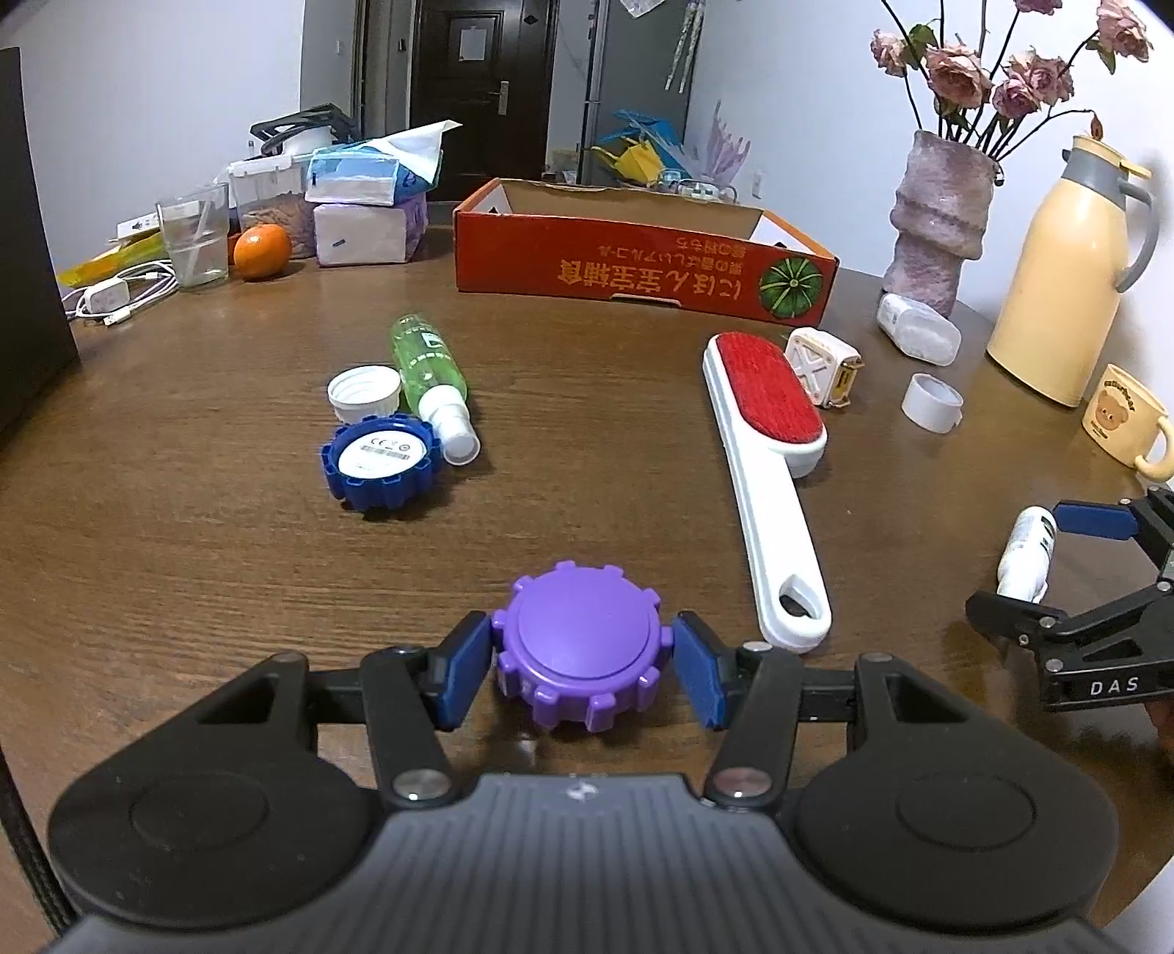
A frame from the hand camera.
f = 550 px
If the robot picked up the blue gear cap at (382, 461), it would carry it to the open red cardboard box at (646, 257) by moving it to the right in the frame.
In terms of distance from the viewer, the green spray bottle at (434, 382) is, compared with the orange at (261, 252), closer.
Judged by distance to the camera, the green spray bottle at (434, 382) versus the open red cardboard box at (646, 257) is closer.
